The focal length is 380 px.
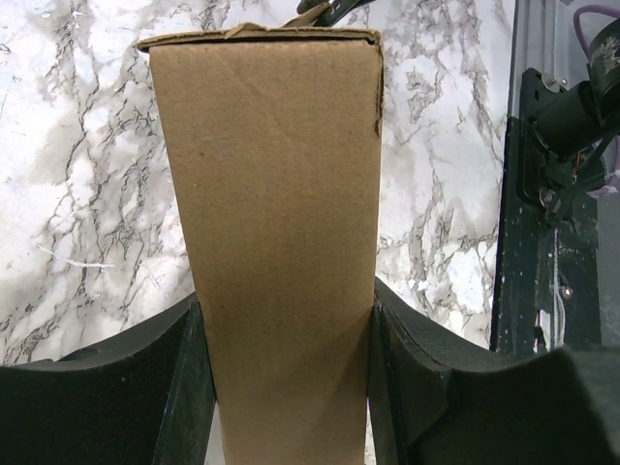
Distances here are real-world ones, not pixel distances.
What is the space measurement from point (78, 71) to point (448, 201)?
315 mm

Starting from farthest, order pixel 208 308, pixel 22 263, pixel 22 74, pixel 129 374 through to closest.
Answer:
pixel 22 74
pixel 22 263
pixel 208 308
pixel 129 374

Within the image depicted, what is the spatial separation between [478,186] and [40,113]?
0.37 metres

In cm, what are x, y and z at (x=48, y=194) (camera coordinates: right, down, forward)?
(-16.3, -2.7, 23.1)

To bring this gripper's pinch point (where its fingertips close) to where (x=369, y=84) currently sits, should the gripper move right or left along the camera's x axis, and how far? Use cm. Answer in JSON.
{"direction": "right", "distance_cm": 1.9}

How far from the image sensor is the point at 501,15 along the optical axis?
19.78 inches

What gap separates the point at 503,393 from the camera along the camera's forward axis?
4.5 cm

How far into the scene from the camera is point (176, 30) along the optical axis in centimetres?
30.5

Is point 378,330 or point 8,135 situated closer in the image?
point 378,330

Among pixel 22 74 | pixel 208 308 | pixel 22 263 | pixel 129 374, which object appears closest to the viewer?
pixel 129 374

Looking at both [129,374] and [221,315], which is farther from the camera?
[221,315]

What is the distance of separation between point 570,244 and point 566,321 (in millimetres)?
86

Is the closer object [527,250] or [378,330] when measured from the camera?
[378,330]

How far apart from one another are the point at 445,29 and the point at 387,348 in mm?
461

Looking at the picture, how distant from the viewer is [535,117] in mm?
429

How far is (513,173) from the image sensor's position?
40.1 cm

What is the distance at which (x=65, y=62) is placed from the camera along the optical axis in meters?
0.26

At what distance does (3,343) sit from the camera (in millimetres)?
200

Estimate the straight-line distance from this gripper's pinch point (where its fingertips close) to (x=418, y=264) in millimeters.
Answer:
193

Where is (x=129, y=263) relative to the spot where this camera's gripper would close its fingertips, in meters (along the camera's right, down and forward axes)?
(-0.108, -0.002, 0.086)

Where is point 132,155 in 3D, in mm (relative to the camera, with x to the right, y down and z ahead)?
(-124, -56, 258)

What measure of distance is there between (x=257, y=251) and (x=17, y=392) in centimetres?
5.9

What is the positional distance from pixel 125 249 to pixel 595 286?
0.44 m

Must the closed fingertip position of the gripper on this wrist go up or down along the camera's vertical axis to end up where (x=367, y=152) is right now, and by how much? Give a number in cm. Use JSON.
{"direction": "up", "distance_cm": 3.8}

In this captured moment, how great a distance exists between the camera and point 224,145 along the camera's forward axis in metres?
0.09

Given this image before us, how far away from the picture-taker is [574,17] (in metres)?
0.57

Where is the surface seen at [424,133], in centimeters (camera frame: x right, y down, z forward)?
(10.9, -10.3, 37.2)
